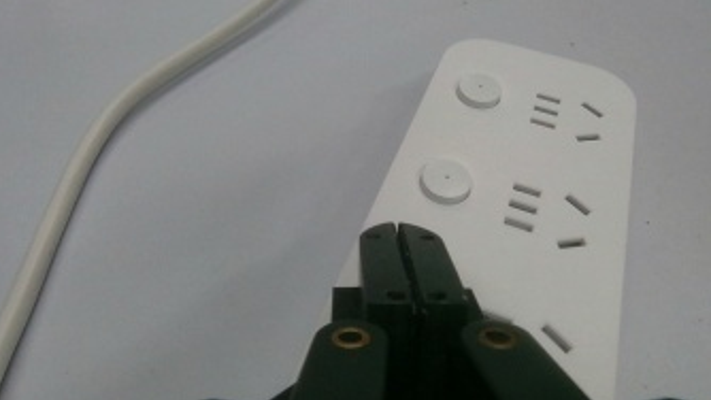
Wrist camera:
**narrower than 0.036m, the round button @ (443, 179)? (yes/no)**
Yes

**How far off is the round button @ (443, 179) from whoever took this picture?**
The round button @ (443, 179) sits about 13.1cm away.

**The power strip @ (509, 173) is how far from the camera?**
13.5cm, roughly.

